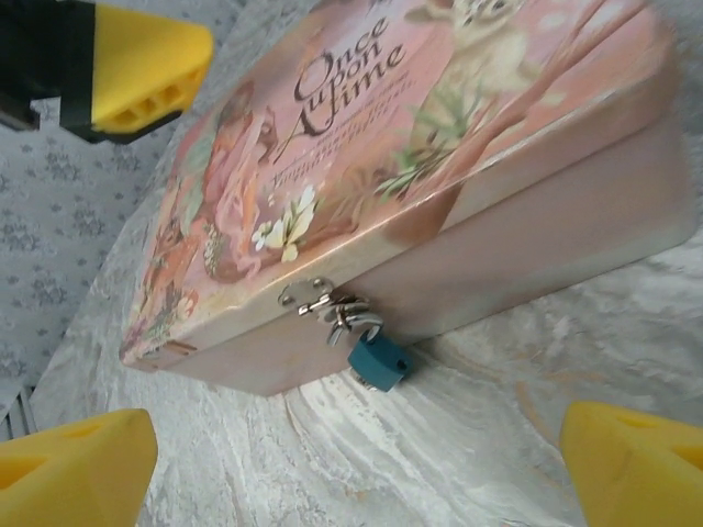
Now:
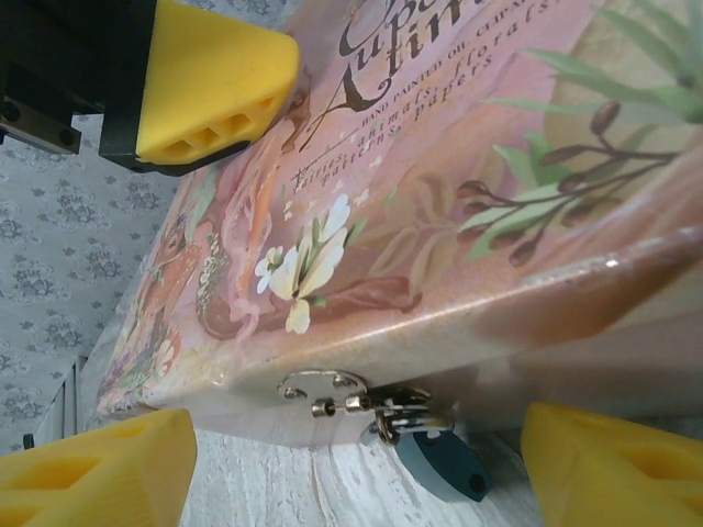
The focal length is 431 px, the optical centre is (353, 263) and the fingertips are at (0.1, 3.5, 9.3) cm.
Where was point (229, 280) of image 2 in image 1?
[231, 249]
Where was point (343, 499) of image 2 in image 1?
[312, 418]
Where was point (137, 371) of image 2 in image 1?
[159, 324]
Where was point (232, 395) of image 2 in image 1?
[247, 313]
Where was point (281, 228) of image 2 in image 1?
[267, 211]
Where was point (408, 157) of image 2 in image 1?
[346, 161]
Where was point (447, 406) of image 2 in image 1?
[378, 305]
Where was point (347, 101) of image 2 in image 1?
[305, 131]
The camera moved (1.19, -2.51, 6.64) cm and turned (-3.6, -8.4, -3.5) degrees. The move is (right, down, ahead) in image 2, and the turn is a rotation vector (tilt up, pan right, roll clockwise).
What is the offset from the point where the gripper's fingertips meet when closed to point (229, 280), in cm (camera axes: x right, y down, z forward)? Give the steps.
Same point in image 1: (231, 249)
Lens distortion: small
Corrected for the turn = (231, 249) rotated by (3.6, 8.4, 3.5) degrees = (298, 217)
Parallax in x = 298 - 229 = 69 px
Pixels from centre = 298 - 353 = -55 px
Depth = (focal length * move right - pixels from centre * move ahead) / parallax = (431 * 1.19 - (-55) * 6.64) / 69 = (512.89 - (-365.2)) / 69 = 878.09 / 69 = 12.7 cm
Right of the camera = (x - centre x) * depth / focal length = (229 - 353) * 12.7 / 431 = -3.7 cm
Down from the camera = (y - centre y) * depth / focal length = (280 - 263) * 12.7 / 431 = 0.5 cm
From the fingertips = (right, down, depth) - fingertips = (-3.7, 0.5, 12.7) - (0.1, 3.5, 9.3) = (-3.8, -3.0, 3.4) cm
If I closed now, would that point be between the fingertips? no
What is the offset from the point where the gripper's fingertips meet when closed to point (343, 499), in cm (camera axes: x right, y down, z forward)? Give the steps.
Same point in image 1: (312, 418)
Lens distortion: small
Corrected for the turn = (312, 418) rotated by (3.6, 8.4, 3.5) degrees = (367, 387)
Parallax in y = 387 - 499 = -112 px
Pixels from centre = 387 - 263 = 124 px
Depth = (focal length * move down - pixels from centre * move ahead) / parallax = (431 * (-2.51) - 124 * 6.64) / (-112) = (-1081.81 - 823.36) / (-112) = -1905.17 / (-112) = 17.0 cm
Right of the camera = (x - centre x) * depth / focal length = (343 - 353) * 17.0 / 431 = -0.4 cm
Down from the camera = (y - centre y) * depth / focal length = (499 - 263) * 17.0 / 431 = 9.3 cm
From the fingertips = (right, down, depth) - fingertips = (-0.4, 9.3, 17.0) - (0.1, 3.5, 9.3) = (-0.5, 5.8, 7.7) cm
If I closed now, would that point be between the fingertips? no
